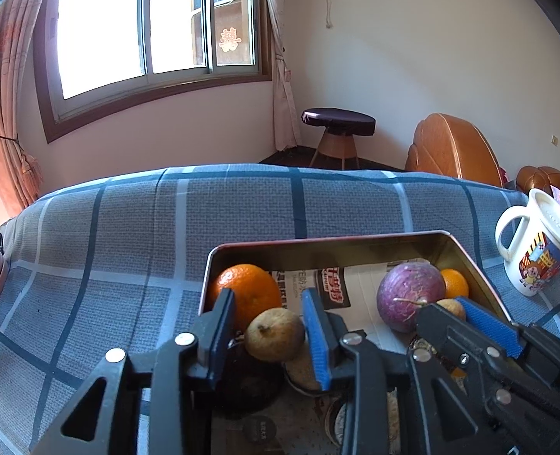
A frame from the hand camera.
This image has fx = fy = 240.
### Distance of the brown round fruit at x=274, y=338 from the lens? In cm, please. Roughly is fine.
Approx. 9 centimeters

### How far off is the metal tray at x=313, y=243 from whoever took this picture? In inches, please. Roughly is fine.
Approx. 6 inches

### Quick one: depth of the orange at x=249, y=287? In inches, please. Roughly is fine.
Approx. 5 inches

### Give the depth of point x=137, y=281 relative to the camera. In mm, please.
Approx. 173 millimeters

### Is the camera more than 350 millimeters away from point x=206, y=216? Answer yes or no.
No

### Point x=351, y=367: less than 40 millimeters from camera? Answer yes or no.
No

